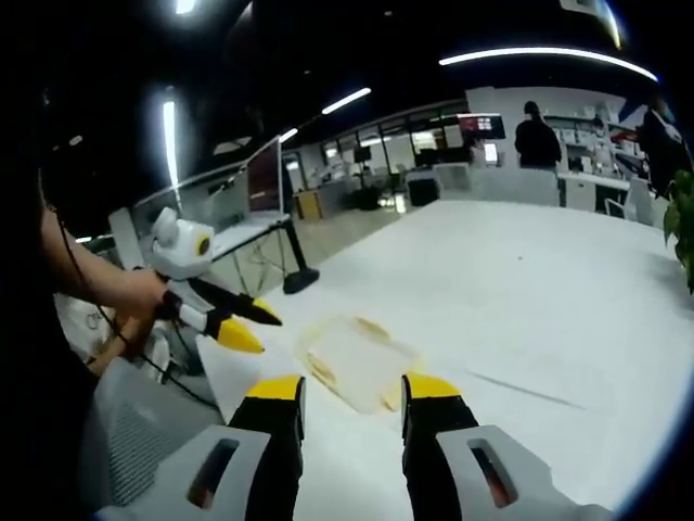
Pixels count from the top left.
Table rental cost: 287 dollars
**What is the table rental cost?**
The table rental cost is 287 dollars.

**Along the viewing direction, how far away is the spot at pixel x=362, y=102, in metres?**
~4.50 m

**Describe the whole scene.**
A large white table fills the middle of an office-like room, with a pale, see-through item with yellowish edges lying on it. Gripper jaws with yellow tips reach in from the bottom, and a person on the left holds a similar gripper device. In the background there are desks, screens, shelves and people in dark clothes under bright strip lights.

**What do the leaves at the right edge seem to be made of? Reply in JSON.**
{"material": "plant matter"}

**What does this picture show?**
It shows yellow-tipped grippers over a white table in an office, with a person's arm holding another gripper on the left.

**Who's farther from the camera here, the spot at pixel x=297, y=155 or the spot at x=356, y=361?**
The spot at pixel x=297, y=155

